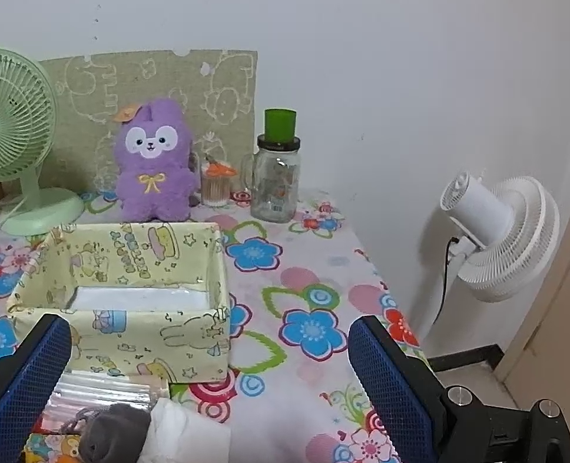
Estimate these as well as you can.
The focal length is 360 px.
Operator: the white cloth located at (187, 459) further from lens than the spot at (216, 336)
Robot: nope
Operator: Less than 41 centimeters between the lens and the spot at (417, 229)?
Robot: nope
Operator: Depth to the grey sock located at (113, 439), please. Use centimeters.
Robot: Depth: 20.5 centimeters.
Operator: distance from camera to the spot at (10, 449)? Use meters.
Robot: Roughly 0.054 meters.
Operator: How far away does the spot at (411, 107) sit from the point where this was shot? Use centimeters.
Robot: 72.3 centimeters, roughly.
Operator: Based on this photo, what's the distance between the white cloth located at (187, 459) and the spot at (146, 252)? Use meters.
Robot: About 0.253 meters, straight-line.
